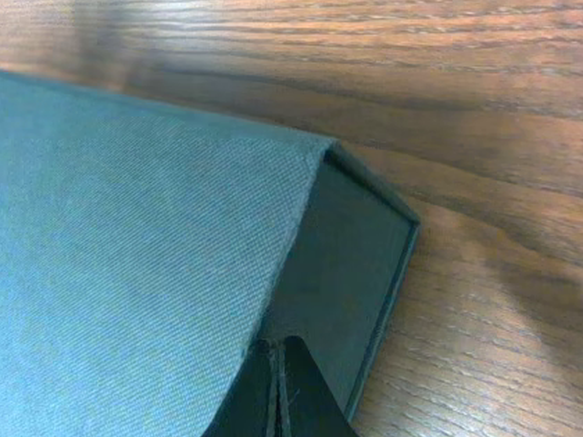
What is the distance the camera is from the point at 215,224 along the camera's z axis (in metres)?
0.106

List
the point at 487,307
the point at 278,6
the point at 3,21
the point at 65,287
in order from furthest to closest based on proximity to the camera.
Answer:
the point at 3,21 → the point at 278,6 → the point at 487,307 → the point at 65,287

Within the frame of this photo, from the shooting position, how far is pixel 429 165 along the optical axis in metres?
0.168

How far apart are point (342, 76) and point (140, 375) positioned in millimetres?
144

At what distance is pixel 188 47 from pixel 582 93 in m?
0.190

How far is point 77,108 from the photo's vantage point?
0.473ft

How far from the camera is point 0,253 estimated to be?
0.147m

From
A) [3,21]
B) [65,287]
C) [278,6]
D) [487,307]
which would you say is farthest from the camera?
[3,21]

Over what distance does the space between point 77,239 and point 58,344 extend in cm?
3.0

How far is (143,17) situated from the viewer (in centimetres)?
27.4

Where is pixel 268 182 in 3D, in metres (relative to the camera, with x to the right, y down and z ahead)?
(-0.005, -0.008, 0.101)

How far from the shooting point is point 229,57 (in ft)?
0.754

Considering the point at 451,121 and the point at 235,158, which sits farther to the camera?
the point at 451,121

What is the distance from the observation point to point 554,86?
0.503 ft

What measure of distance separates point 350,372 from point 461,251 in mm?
56

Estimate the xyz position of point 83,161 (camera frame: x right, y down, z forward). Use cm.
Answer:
(-6.4, -1.8, 13.5)

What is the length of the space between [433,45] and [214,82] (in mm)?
110

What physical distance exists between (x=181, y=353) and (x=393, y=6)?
16.3cm

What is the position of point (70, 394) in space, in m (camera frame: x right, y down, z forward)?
(-0.060, 0.047, 0.119)

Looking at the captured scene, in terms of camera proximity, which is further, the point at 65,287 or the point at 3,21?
the point at 3,21

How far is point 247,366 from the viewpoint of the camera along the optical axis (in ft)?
0.256

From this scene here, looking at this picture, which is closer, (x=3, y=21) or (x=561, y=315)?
(x=561, y=315)

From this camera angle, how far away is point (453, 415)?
0.148 meters
